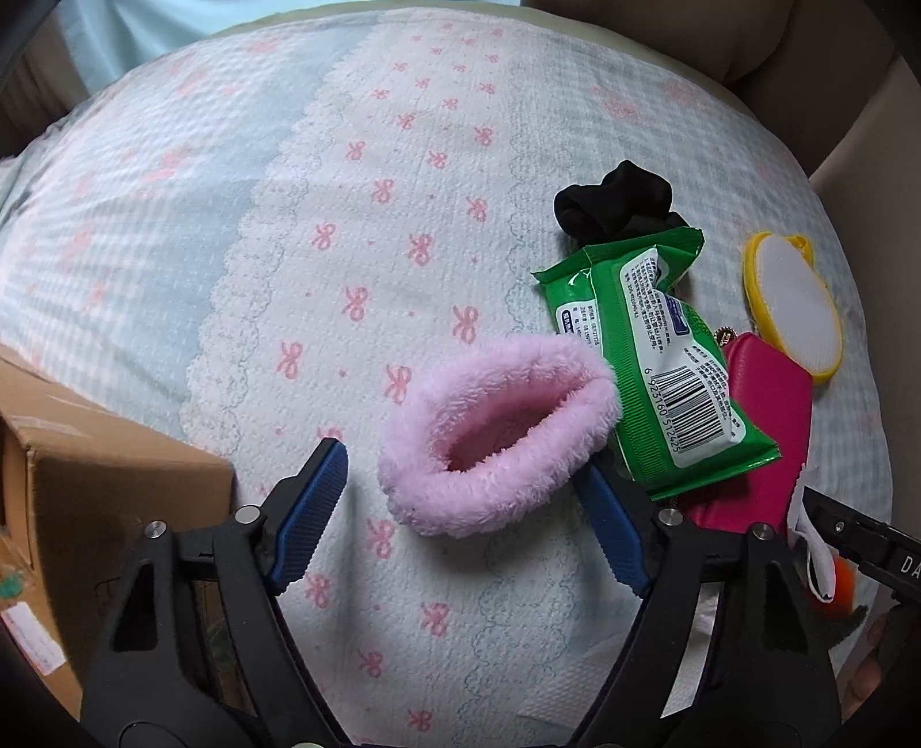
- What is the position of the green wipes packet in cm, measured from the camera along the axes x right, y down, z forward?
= [6.6, 2.5, 9.0]
